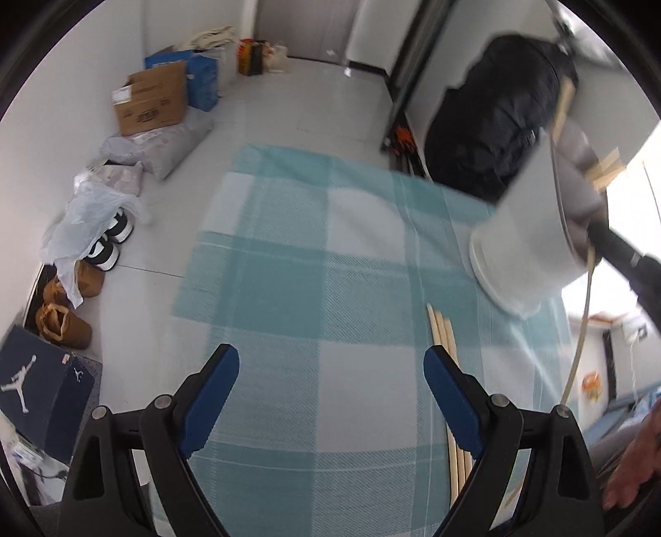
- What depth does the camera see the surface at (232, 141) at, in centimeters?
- 85.3 centimeters from the camera.
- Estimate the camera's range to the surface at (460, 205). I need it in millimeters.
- Its depth is about 275 millimeters.
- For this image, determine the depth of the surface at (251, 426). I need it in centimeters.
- It's about 12.9 centimeters away.
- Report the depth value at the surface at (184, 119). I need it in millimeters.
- The camera is 703 millimeters from the surface at (184, 119).
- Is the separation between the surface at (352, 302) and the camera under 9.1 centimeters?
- no
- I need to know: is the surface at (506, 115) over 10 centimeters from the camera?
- yes
